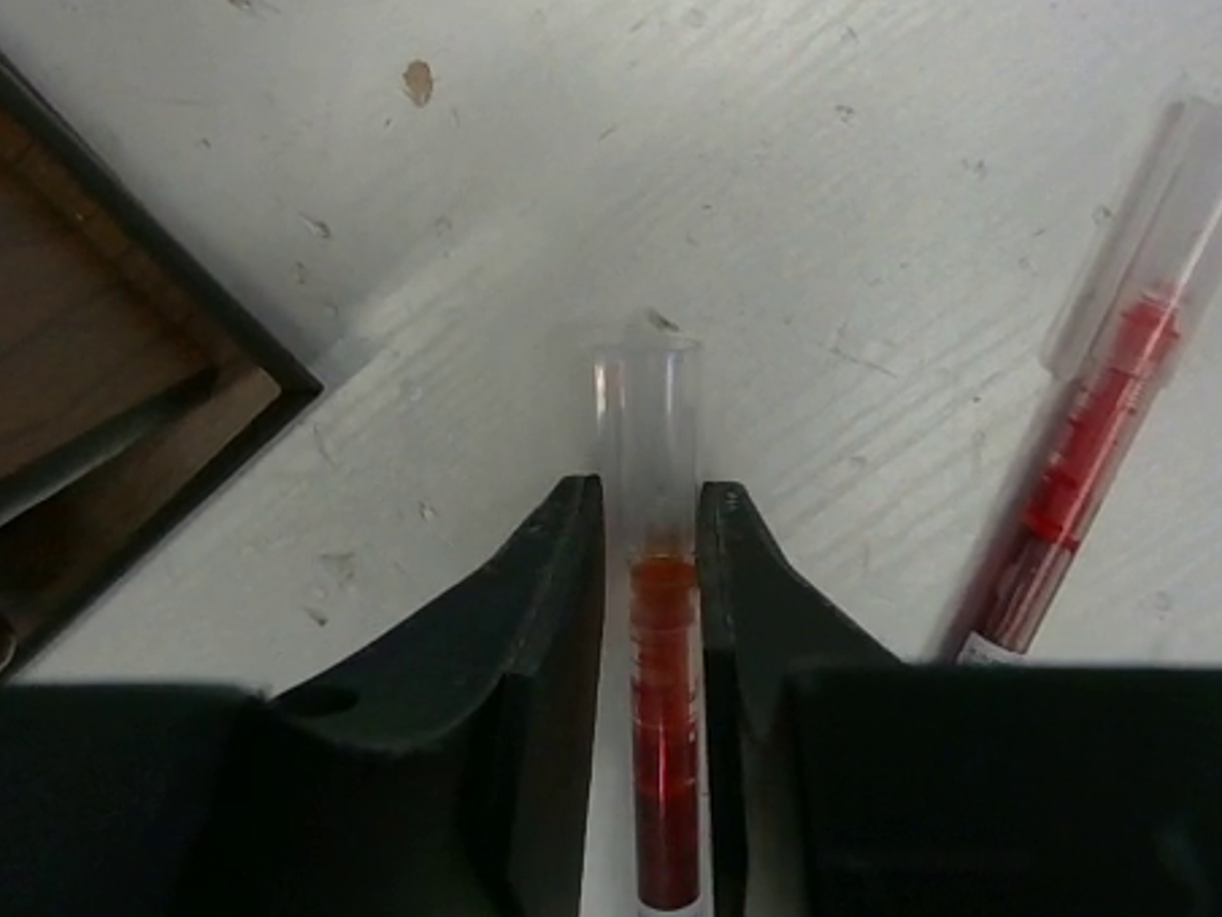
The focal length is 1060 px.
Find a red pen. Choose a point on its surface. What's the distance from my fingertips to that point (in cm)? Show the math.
Where the fingertips would meet: at (650, 500), depth: about 14.9 cm
Red pen: at (1131, 317), depth: about 15.3 cm
Ahead = object depth - fingertip depth = 15.3 - 14.9 = 0.4 cm
Right of the fingertips: about 7.0 cm
Down from the fingertips: about -2.6 cm
Distance = sqrt(ahead^2 + right^2 + down^2) = sqrt(0.4^2 + 7.0^2 + (-2.6)^2) = 7.5 cm
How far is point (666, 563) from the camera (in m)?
0.15
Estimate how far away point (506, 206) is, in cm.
14.6
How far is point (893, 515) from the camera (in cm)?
15.8
